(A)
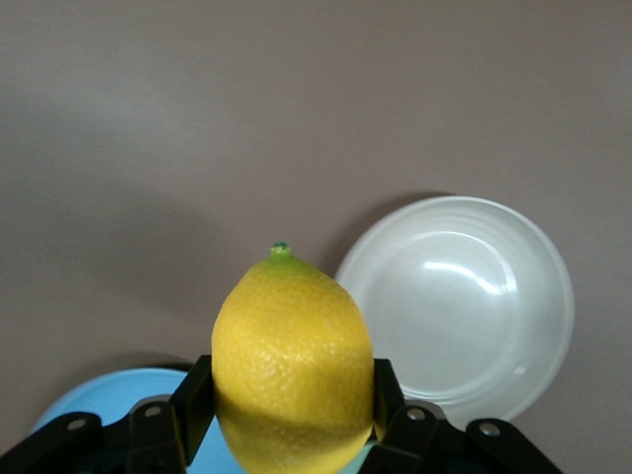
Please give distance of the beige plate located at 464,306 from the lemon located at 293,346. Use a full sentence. The estimated distance from the lemon located at 293,346 to the beige plate located at 464,306 is 0.229 meters.
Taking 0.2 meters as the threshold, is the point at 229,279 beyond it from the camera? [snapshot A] Yes
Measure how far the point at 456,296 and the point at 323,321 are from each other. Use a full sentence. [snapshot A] The real-world distance between the point at 456,296 and the point at 323,321 is approximately 0.212 meters.
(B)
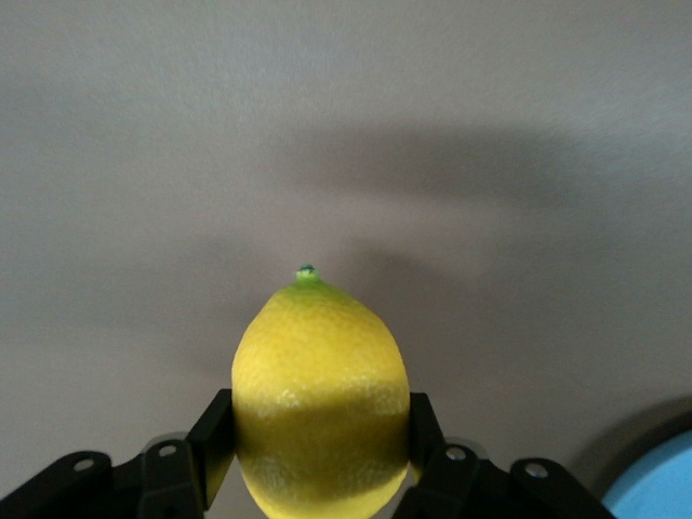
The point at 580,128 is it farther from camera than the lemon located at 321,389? Yes
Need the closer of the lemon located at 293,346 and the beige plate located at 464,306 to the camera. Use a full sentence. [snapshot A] Between the beige plate located at 464,306 and the lemon located at 293,346, the nearer to the camera turns out to be the lemon.
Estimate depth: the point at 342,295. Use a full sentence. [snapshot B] The z-distance from the camera to the point at 342,295 is 0.163 meters.
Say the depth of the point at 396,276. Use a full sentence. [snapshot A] The depth of the point at 396,276 is 0.311 meters.
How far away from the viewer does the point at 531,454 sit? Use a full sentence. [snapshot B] The point at 531,454 is at a depth of 0.266 meters.
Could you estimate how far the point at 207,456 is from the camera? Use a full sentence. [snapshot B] Seen from the camera, the point at 207,456 lies at a depth of 0.123 meters.
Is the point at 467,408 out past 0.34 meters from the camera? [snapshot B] No
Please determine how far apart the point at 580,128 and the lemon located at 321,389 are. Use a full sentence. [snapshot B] The distance of the point at 580,128 from the lemon located at 321,389 is about 0.176 meters.
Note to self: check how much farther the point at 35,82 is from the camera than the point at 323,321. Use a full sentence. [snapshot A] The point at 35,82 sits deeper in the scene than the point at 323,321, by 0.143 meters.
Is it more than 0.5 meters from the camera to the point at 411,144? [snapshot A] No
